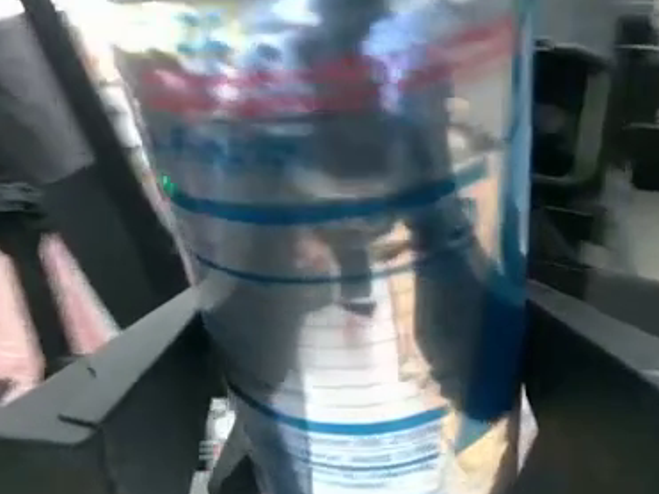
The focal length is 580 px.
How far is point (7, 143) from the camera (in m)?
2.294
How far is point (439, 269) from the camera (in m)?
0.077
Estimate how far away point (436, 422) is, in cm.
8.8
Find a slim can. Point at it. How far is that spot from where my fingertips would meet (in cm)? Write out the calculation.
Where the fingertips would meet: at (367, 316), depth ≈ 10.9 cm
Slim can: at (325, 79), depth ≈ 6.3 cm
Forward = object depth - fingertip depth = 6.3 - 10.9 = -4.6 cm
Right of the fingertips ≈ -0.9 cm
Down from the fingertips ≈ -3.4 cm
Distance = √(forward² + right² + down²) = √((-4.6)² + (-0.9)² + (-3.4)²) = 5.8 cm
